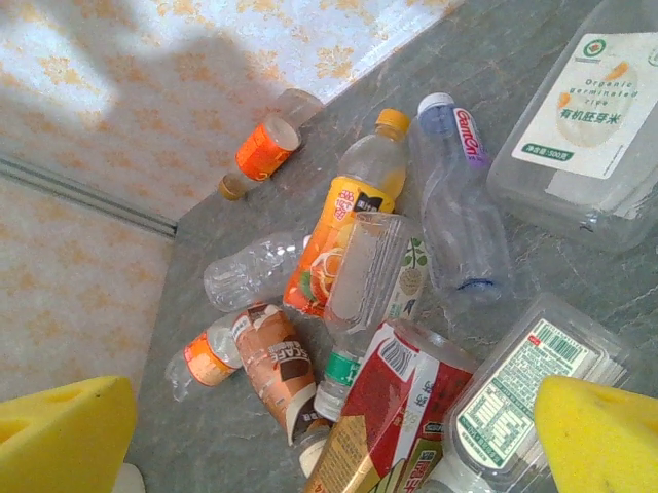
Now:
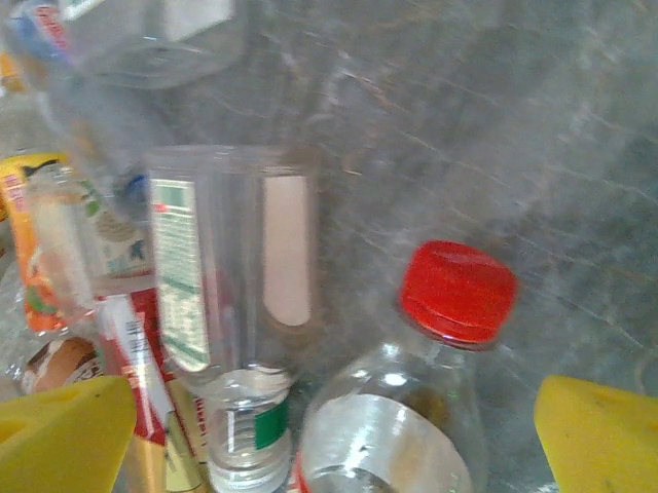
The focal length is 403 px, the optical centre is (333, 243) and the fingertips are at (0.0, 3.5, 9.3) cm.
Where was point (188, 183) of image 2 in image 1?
[586, 351]
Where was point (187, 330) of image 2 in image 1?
[498, 433]
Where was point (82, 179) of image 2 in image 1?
[414, 237]
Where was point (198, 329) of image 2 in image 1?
[513, 442]
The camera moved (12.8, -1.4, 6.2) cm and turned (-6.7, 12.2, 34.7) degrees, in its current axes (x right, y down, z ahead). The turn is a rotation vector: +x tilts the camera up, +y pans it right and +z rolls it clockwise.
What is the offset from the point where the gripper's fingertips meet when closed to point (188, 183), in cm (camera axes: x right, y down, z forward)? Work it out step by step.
Same point in image 1: (586, 351)
Lens distortion: small
Corrected for the turn = (586, 351) rotated by (6.7, -12.2, -34.7) degrees = (484, 175)
Disparity in x = 484 - 188 = 296 px
Pixels from centre = 484 - 333 = 151 px
Depth = (focal length × move right - pixels from centre × move ahead) / disparity = (403 × 12.8 - 151 × 6.2) / 296 = (5158.4 - 936.2) / 296 = 4222.2 / 296 = 14.3 cm
Right of the camera = (x - centre x) × depth / focal length = (188 - 333) × 14.3 / 403 = -5.1 cm
Down from the camera = (y - centre y) × depth / focal length = (183 - 243) × 14.3 / 403 = -2.1 cm
Offset = (right, down, depth) - fingertips = (-5.1, -2.1, 14.3) - (0.0, 3.5, 9.3) = (-5.1, -5.6, 5.0) cm
Between the fingers? no
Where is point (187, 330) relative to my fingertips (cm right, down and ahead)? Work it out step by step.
Same point in image 1: (498, 433)
Lens distortion: small
Corrected for the turn = (498, 433) rotated by (6.7, -12.2, -34.7) degrees = (461, 280)
Disparity in x = 461 - 187 = 274 px
Pixels from centre = 461 - 333 = 128 px
Depth = (focal length × move right - pixels from centre × move ahead) / disparity = (403 × 12.8 - 128 × 6.2) / 274 = (5158.4 - 793.6) / 274 = 4364.8 / 274 = 15.9 cm
Right of the camera = (x - centre x) × depth / focal length = (187 - 333) × 15.9 / 403 = -5.8 cm
Down from the camera = (y - centre y) × depth / focal length = (330 - 243) × 15.9 / 403 = 3.4 cm
Offset = (right, down, depth) - fingertips = (-5.8, 3.4, 15.9) - (0.0, 3.5, 9.3) = (-5.8, -0.1, 6.6) cm
Between the fingers? no
